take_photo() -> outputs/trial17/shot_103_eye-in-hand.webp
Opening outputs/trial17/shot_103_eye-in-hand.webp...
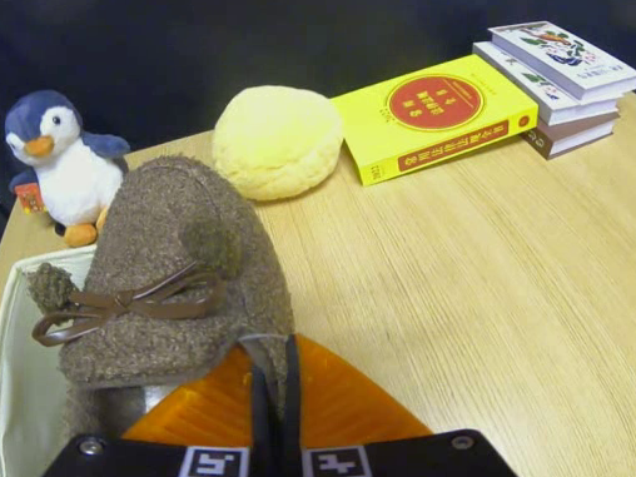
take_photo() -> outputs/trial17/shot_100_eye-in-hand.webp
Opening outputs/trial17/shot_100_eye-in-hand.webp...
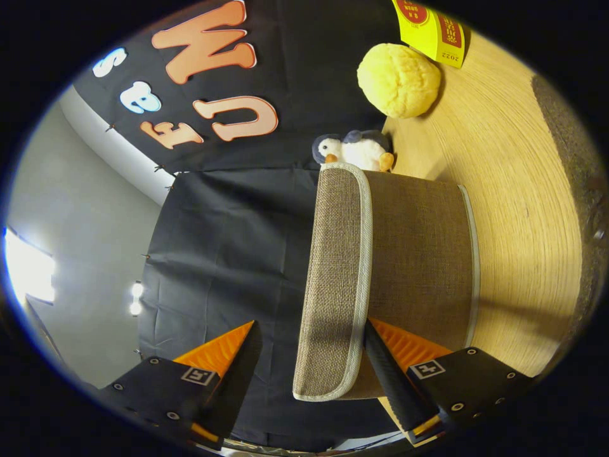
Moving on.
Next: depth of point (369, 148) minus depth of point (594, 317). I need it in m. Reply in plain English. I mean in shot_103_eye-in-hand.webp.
Point (369, 148) sits 0.162 m further back.
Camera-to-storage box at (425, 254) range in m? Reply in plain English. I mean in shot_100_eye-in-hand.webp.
Its depth is about 0.164 m.
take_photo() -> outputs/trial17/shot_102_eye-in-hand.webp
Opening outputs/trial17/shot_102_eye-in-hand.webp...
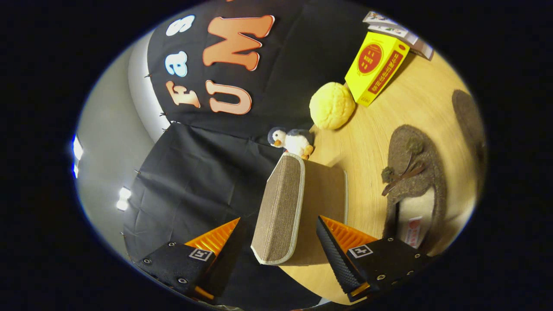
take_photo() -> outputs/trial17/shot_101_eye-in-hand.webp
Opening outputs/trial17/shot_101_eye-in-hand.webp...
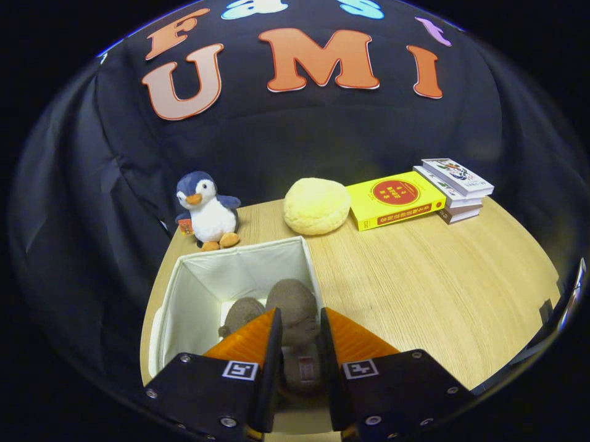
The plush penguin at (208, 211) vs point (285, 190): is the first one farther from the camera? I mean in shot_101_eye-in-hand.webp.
No.
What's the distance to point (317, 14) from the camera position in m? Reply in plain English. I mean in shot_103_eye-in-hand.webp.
Approximately 0.592 m.
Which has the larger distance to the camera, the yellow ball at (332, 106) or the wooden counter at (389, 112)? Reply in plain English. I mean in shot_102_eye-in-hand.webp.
The yellow ball, it's more distant.
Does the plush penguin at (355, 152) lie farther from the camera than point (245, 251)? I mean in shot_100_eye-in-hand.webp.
No.
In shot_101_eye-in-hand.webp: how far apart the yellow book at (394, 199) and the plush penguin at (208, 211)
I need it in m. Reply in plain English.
I'd say 0.485 m.
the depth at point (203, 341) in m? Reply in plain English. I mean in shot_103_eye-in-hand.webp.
0.127 m, roughly.
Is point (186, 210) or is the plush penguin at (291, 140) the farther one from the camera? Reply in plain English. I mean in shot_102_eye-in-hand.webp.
point (186, 210)
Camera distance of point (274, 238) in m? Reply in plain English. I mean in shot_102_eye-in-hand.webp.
0.201 m from the camera.
